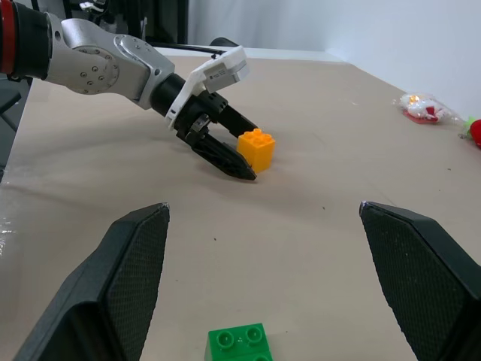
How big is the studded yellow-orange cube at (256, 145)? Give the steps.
Physical span: about 4.7 cm
Opposite edges: (245, 132), (270, 162)
Span in pixels = sqrt((270 - 245)^2 + (162 - 132)^2) = 39 px
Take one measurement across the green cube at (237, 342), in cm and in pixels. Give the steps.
Physical span: about 3.2 cm
Opposite edges: (207, 342), (267, 342)
Span in pixels = 267 - 207 = 60 px
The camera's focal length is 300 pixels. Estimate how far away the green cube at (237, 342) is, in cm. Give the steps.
Distance = focal length * physical span / span in pixels = 300 * 3.2 / 60 = 16.0 cm
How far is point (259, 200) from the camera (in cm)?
30.6
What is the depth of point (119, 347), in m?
0.06
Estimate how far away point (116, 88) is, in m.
0.31
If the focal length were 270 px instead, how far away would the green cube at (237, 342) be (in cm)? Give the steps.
Distance = focal length * physical span / span in pixels = 270 * 3.2 / 60 = 14.4 cm
